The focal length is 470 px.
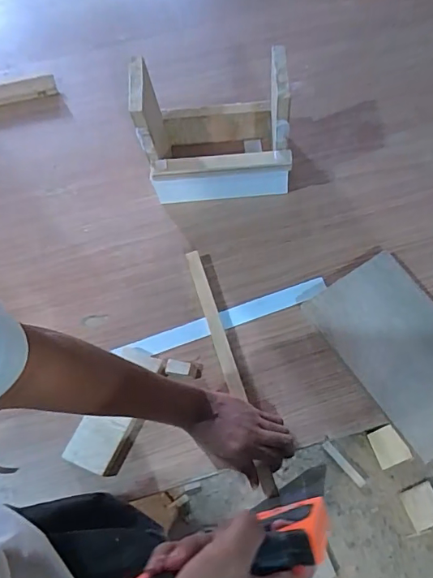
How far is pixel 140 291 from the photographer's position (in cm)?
70.7

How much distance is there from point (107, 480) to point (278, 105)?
1.708ft

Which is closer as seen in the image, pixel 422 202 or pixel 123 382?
pixel 123 382

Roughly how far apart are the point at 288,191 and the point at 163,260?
0.220 meters

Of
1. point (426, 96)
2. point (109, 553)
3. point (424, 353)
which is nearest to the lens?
point (109, 553)

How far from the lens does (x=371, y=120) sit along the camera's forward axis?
0.795 meters

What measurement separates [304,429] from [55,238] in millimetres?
467

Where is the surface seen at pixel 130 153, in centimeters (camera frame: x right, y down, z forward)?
(-13.1, -20.9, 80.6)

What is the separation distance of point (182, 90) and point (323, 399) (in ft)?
1.860

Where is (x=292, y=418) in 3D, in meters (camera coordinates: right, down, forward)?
(0.101, 0.172, 0.601)

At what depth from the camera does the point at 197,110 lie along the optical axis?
2.494 ft

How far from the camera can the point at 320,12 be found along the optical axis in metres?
0.912

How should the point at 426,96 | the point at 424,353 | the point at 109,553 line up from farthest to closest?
the point at 426,96 → the point at 424,353 → the point at 109,553

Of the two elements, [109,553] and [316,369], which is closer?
[109,553]

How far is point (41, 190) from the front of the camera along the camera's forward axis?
31.95 inches

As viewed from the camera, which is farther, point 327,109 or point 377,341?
point 327,109

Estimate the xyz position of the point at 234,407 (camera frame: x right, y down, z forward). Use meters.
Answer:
(0.024, 0.149, 0.572)

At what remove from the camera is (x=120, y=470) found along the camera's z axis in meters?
0.596

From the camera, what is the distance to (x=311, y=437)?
0.587 metres

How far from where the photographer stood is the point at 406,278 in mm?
639

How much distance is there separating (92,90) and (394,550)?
1236 millimetres

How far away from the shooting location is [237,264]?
0.710 m

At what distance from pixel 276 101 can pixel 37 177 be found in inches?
16.23
